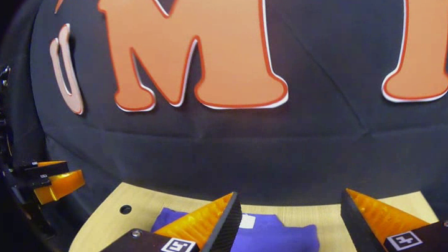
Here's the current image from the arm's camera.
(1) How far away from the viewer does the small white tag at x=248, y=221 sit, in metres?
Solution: Around 0.497 metres.
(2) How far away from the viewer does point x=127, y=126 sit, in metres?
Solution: Around 0.474 metres.
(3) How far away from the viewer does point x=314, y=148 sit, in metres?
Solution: Around 0.370 metres.
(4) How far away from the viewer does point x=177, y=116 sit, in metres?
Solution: Around 0.403 metres.
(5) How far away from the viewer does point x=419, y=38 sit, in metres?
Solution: Around 0.177 metres.
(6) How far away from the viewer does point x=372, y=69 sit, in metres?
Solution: Around 0.242 metres.
